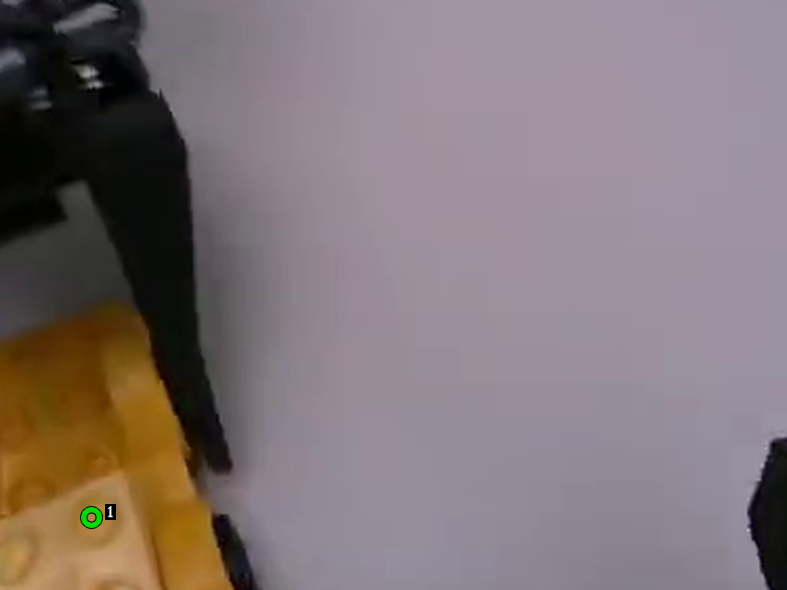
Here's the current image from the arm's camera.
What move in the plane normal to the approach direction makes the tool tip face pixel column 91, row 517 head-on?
5.5 cm left, 5.8 cm down
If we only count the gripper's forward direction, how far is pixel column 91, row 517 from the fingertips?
4.8 cm
